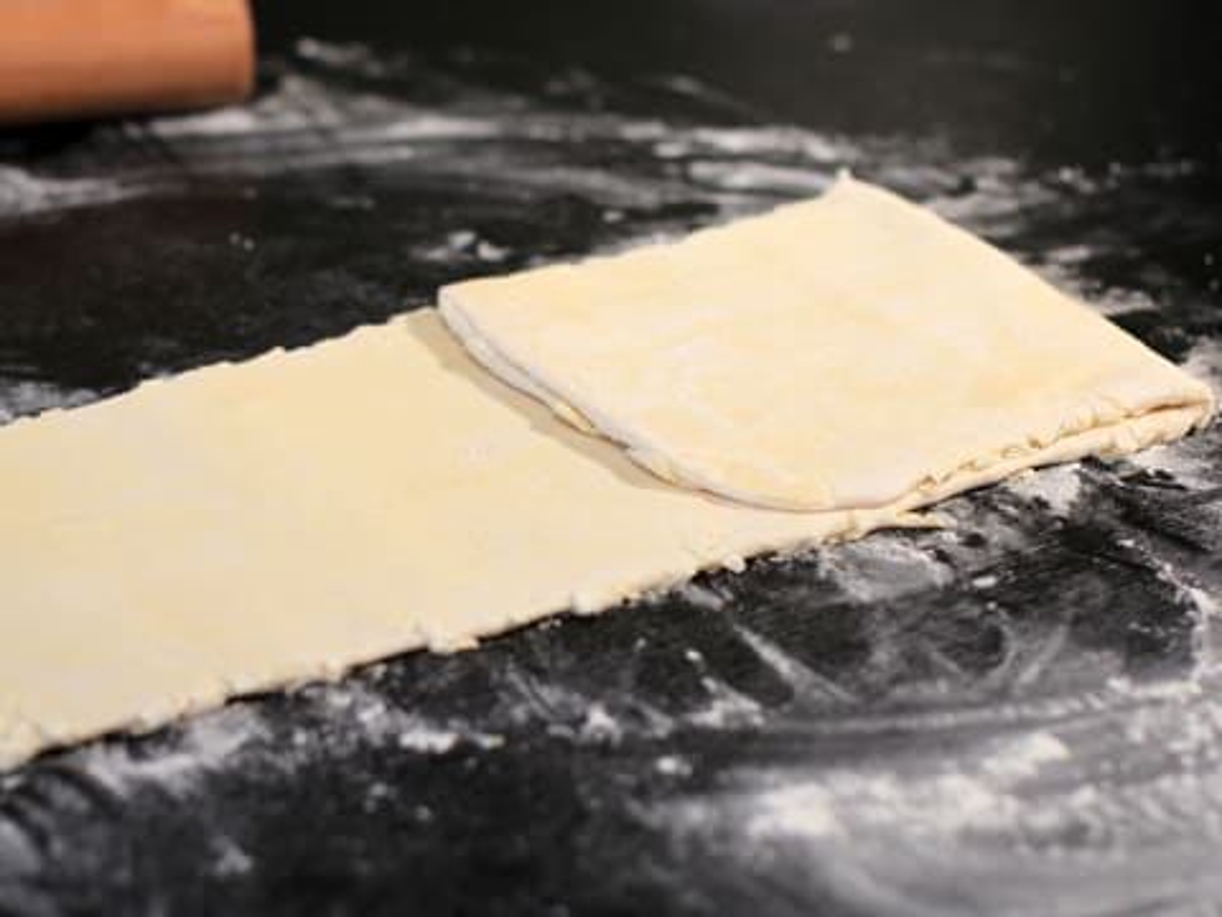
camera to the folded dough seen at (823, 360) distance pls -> 73.0 cm
